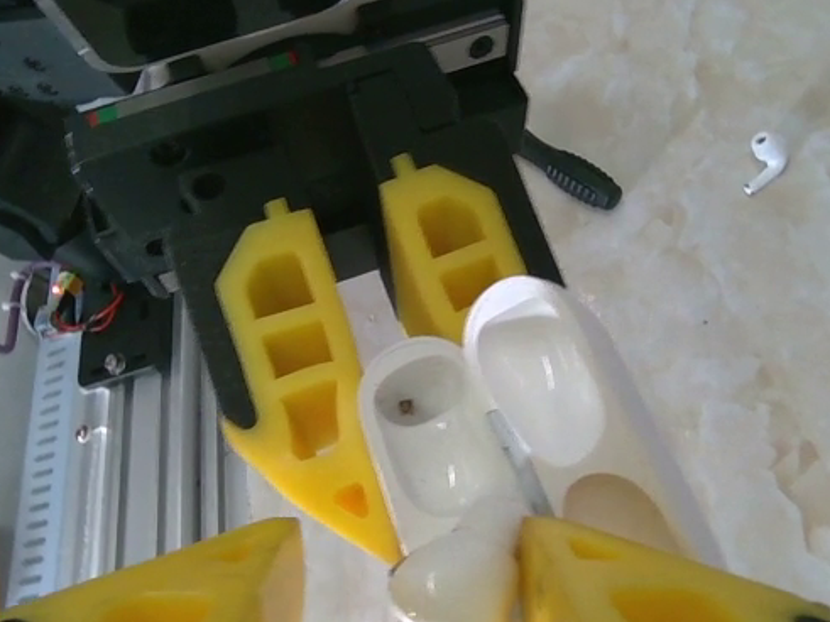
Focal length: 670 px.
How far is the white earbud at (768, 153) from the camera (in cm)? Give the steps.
Actual span ≈ 2.6 cm
Edges: (763, 187), (772, 133)
Apparent span = sqrt((772 - 763)^2 + (187 - 133)^2) = 55 px
Depth = focal length * actual span / apparent span = 670 * 2.6 / 55 = 31.7 cm
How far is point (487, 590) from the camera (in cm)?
8.4
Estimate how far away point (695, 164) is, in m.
0.355
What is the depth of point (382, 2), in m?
0.136
